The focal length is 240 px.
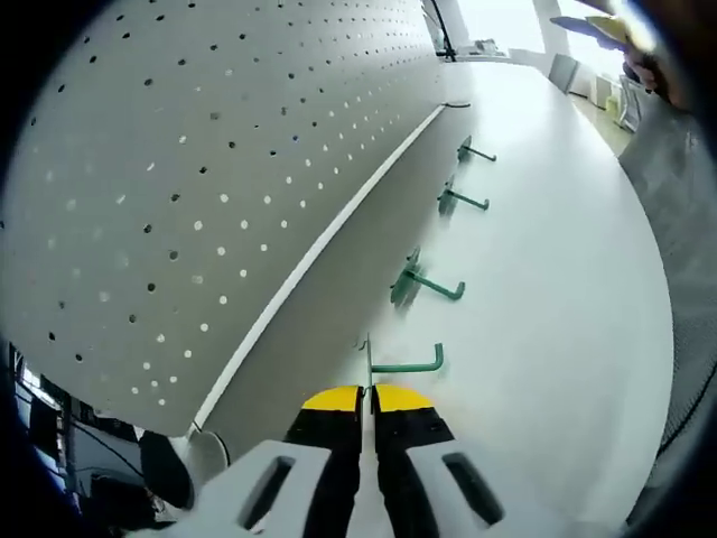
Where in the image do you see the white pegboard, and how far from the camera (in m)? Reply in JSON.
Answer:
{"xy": [224, 191], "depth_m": 0.133}

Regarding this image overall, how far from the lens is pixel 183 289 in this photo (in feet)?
0.408

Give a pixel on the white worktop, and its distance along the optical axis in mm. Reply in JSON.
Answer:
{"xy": [538, 291], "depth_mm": 131}

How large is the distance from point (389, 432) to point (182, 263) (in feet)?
0.488

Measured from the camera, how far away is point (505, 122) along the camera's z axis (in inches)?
11.56

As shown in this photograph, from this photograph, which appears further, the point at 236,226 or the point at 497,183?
the point at 497,183

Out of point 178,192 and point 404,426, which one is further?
point 178,192

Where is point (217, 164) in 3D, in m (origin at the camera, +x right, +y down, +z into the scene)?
(-0.095, -0.072, 0.122)

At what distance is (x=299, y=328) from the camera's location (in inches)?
6.99

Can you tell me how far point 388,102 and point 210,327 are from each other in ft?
1.039

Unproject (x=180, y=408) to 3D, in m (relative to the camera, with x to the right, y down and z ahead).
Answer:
(-0.150, 0.110, 0.128)

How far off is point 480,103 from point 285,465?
61.8cm

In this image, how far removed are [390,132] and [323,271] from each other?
0.682ft

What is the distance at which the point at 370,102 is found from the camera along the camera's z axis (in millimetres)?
222

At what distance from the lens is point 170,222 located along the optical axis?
0.107 m

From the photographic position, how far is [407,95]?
28.0 centimetres

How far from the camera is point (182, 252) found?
4.67 inches

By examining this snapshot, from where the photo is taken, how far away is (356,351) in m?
0.153

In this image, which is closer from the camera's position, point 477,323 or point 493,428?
point 493,428
